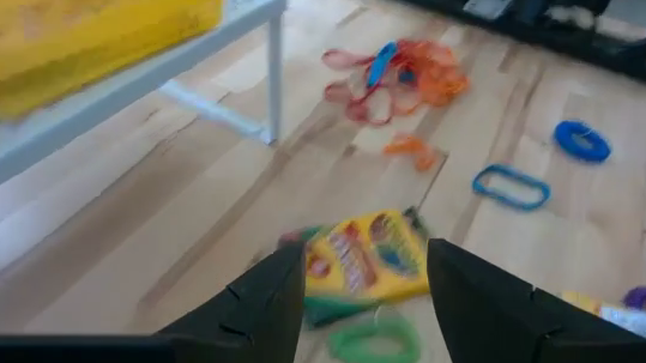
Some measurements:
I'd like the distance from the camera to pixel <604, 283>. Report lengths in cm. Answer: About 28.9 cm.
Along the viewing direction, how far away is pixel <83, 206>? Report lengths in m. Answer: About 0.309 m.
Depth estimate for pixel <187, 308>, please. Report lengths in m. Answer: About 0.260 m.
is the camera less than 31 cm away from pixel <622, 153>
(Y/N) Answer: N.
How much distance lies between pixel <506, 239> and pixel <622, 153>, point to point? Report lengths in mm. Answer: About 196 mm.
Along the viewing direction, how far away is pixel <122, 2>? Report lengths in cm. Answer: About 17.4 cm.
